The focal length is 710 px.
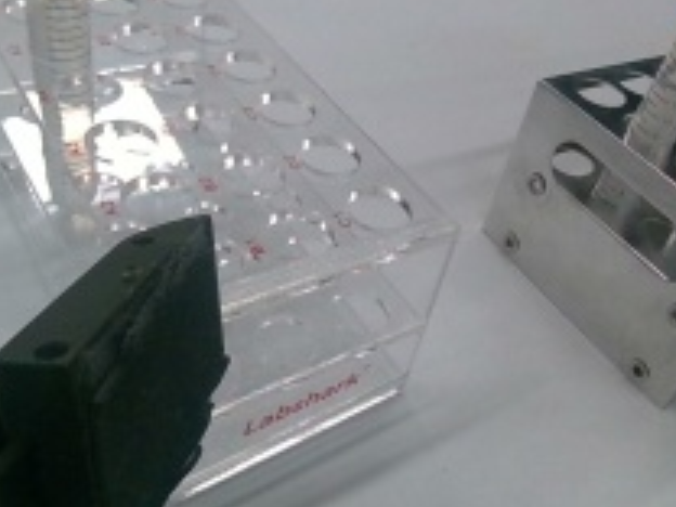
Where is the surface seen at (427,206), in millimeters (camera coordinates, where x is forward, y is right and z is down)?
(185, 24, -12)

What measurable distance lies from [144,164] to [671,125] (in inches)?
6.27

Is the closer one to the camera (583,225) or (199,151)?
(199,151)

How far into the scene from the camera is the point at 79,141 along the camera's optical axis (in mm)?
183

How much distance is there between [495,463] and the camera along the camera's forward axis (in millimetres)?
213

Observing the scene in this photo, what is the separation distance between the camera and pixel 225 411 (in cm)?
17.9

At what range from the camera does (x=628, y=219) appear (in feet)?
0.768

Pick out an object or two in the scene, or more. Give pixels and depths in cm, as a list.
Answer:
- metal rack (609, 248): 23.6 cm

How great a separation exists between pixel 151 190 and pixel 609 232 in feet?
0.491

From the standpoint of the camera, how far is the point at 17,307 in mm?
232

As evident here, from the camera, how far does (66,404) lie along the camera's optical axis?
67 mm

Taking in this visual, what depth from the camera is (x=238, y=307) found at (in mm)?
150

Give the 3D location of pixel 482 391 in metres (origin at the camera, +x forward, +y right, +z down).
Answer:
(0.232, 0.049, 0.046)

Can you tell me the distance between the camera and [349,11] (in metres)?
0.420

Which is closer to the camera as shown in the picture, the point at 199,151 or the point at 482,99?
the point at 199,151

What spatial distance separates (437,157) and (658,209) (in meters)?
0.129

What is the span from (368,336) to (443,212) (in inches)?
1.58
